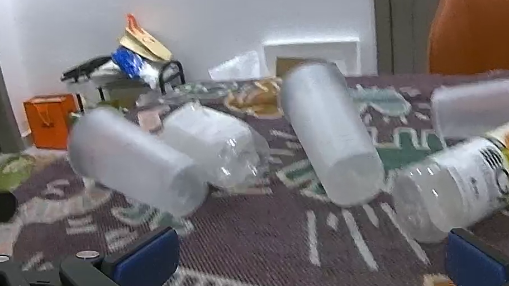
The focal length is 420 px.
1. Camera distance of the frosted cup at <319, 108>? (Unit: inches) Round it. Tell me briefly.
Maybe 16 in.
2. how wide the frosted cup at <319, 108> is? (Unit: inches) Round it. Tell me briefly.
Close to 2 in.
